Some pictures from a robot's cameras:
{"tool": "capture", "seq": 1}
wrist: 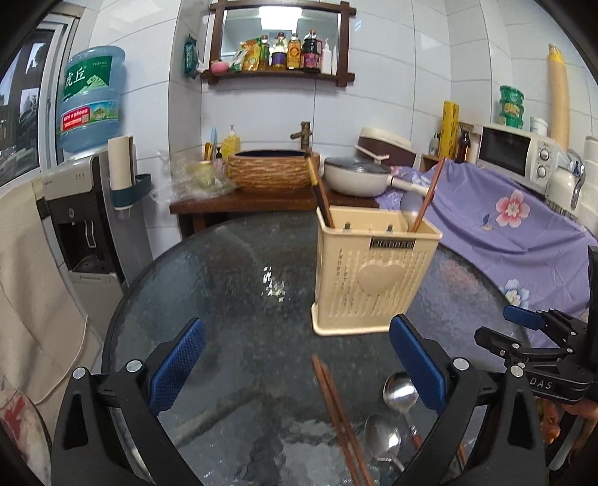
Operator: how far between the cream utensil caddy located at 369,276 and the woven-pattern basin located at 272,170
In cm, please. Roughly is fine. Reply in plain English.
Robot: roughly 63 cm
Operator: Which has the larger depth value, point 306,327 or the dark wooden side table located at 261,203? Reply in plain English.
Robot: The dark wooden side table located at 261,203 is further.
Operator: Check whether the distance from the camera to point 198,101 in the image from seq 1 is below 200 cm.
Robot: Yes
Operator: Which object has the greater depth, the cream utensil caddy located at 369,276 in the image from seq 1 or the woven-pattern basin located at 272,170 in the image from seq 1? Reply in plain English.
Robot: The woven-pattern basin is the more distant one.
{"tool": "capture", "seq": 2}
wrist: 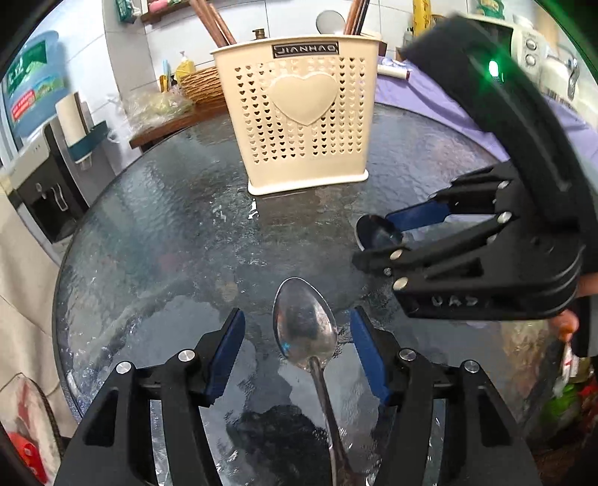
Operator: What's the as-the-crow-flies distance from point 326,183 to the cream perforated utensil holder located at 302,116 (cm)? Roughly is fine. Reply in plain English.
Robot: Straight line: 8 cm.
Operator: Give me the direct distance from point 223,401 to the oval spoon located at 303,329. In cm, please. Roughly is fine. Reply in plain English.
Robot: Estimated: 7 cm.
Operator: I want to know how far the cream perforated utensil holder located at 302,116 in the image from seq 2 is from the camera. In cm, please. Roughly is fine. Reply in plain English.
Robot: 18 cm or so.
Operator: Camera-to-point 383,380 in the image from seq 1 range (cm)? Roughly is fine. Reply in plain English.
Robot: Estimated at 23 cm.
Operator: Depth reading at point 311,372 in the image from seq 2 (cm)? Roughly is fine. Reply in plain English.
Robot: 12 cm or so.
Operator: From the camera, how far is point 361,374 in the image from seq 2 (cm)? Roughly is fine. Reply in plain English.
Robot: It's 12 cm away.
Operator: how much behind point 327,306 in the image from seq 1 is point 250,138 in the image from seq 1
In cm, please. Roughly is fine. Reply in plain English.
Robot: Point 250,138 in the image from seq 1 is 80 cm farther back.
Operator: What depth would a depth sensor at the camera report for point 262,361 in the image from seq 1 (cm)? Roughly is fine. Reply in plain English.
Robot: I'd estimate 26 cm.
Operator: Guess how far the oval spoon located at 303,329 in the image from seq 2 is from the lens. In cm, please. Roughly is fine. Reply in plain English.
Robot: 13 cm or so.
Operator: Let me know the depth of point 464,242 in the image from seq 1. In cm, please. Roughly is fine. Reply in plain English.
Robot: It's about 70 cm away.
